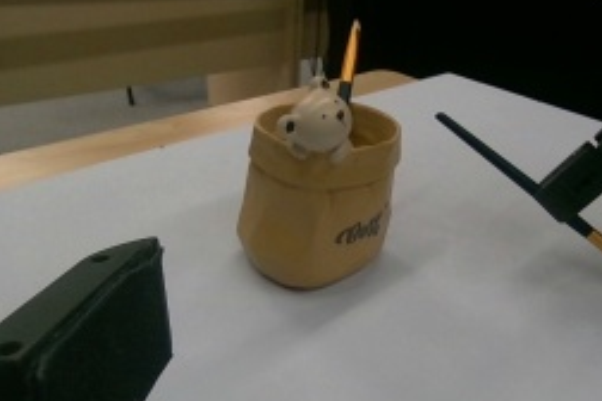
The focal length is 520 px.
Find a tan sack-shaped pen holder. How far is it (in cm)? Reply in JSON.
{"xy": [314, 216], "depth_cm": 24.8}
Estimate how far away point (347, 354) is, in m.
0.24
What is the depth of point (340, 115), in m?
0.22
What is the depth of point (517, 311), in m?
0.28
